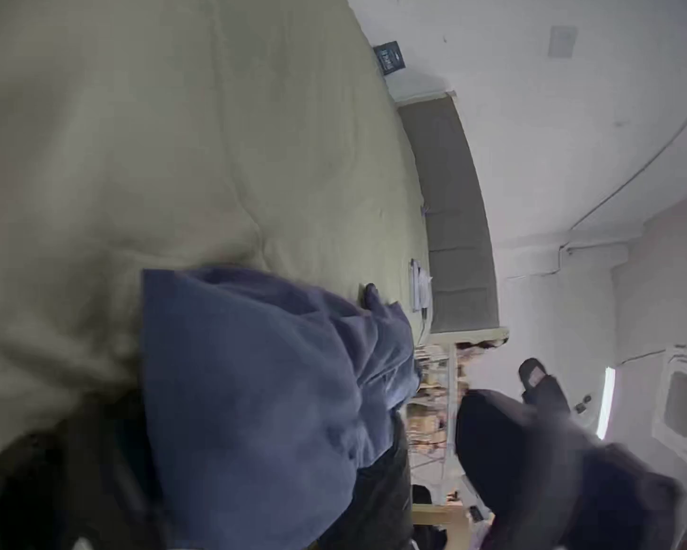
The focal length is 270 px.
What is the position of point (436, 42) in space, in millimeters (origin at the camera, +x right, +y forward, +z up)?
(429, 839, 1008)

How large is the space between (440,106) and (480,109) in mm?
388

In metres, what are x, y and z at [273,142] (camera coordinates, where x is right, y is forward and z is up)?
(-0.042, 0.149, 0.082)

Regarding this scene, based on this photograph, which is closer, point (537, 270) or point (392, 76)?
point (392, 76)

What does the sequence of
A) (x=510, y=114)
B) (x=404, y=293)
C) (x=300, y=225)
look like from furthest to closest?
(x=510, y=114) > (x=404, y=293) > (x=300, y=225)

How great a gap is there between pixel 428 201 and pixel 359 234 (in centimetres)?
85.4

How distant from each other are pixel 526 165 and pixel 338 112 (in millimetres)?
2293

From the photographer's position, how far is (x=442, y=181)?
3.449ft

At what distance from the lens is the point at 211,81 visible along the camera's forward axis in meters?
0.10

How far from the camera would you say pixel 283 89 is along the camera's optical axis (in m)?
0.16

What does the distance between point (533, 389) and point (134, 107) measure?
1.434 feet

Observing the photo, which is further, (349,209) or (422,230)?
(422,230)

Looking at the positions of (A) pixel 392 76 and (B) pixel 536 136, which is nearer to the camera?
(A) pixel 392 76

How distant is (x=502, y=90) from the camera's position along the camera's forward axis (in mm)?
1077

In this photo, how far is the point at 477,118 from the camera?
1339 millimetres

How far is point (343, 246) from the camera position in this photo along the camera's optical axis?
25.8 centimetres

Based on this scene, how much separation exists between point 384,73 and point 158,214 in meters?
1.36

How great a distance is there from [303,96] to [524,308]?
509.5 cm

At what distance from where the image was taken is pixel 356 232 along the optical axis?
0.30 meters

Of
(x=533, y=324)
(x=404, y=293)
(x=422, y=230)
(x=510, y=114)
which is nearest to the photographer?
(x=404, y=293)

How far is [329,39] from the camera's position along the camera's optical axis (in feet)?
0.95

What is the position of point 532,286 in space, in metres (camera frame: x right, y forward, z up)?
(3.407, 4.087, -0.223)

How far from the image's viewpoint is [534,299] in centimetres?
403.6
